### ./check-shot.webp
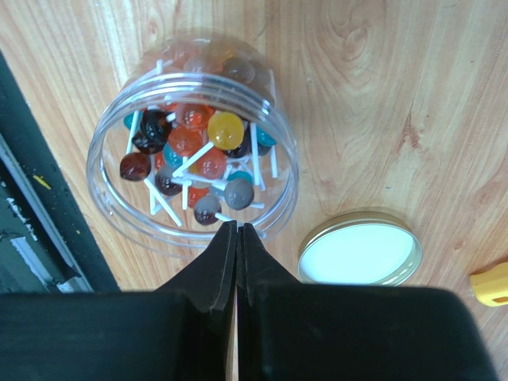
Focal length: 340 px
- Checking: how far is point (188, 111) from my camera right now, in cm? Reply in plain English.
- 12.6 centimetres, roughly.
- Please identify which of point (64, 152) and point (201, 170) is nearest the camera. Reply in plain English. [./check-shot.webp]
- Point (201, 170), it seems.
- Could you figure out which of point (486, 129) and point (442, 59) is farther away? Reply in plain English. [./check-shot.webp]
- Point (486, 129) sits farther back.
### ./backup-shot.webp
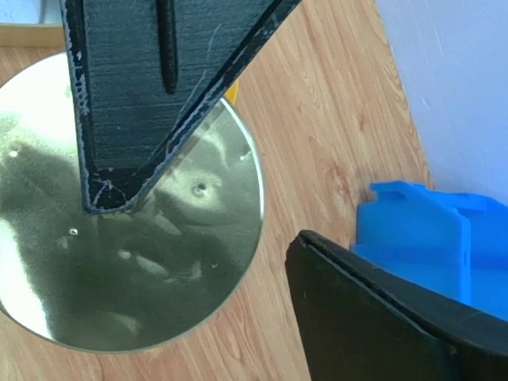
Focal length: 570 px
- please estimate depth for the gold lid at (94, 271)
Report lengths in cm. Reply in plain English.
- It's 14.2 centimetres away.
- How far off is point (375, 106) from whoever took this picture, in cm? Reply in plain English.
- Around 63.4 centimetres.
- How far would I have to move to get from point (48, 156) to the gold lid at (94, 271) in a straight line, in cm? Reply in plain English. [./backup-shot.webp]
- Estimated: 3.2 centimetres.
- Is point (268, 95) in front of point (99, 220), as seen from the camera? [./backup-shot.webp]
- No
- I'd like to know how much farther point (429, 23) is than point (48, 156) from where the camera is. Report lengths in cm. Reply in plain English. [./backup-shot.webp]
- Approximately 48.8 centimetres.
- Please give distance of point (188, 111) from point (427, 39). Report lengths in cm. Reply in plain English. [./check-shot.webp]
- ~11.6 centimetres
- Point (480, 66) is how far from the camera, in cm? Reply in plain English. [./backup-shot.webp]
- It's roughly 61.8 centimetres from the lens.
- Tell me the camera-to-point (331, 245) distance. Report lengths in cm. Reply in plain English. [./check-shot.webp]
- It's roughly 24.4 centimetres from the lens.
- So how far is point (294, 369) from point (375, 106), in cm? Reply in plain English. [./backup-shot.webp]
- Approximately 28.1 centimetres.
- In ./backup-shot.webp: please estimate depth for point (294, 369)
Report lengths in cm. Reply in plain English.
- 52.8 centimetres from the camera.
